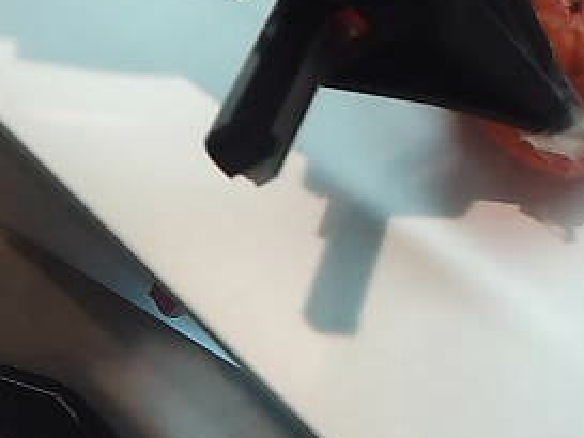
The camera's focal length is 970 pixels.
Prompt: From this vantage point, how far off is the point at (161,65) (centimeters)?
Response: roughly 37.2cm

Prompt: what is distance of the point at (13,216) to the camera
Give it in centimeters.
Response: roughly 111.1cm

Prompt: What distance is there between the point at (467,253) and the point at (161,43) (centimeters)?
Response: roughly 14.1cm

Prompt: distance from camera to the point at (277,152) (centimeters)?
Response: roughly 21.8cm

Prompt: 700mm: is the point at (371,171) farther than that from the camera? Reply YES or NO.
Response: NO

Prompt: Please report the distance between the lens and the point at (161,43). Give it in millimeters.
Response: roughly 375mm

